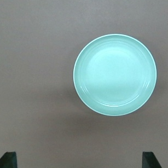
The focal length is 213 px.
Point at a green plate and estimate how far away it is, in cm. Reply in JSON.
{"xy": [114, 75], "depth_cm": 52.0}
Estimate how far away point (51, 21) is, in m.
0.508
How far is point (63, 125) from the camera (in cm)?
55.0
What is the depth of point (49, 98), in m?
0.539
